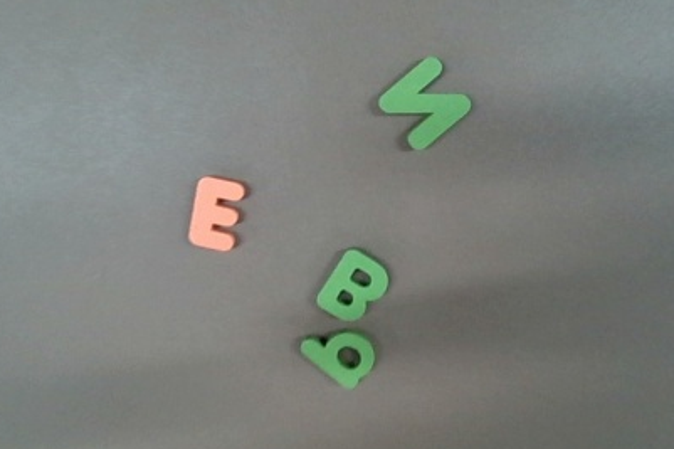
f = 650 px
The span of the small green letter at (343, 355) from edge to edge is 2.7 centimetres.
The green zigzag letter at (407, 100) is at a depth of 28.3 centimetres.
